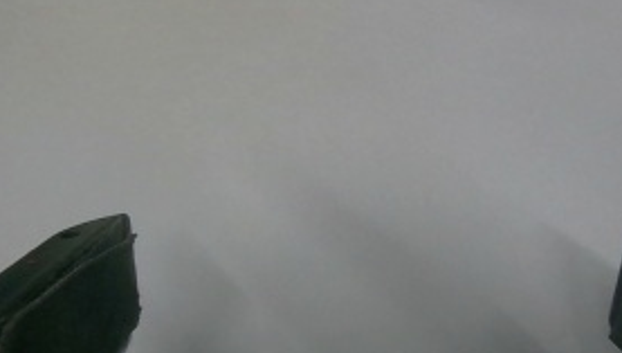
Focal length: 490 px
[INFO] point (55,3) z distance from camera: 8.5 in
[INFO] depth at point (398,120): 6.1 in
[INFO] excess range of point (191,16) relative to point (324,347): 3.5 in
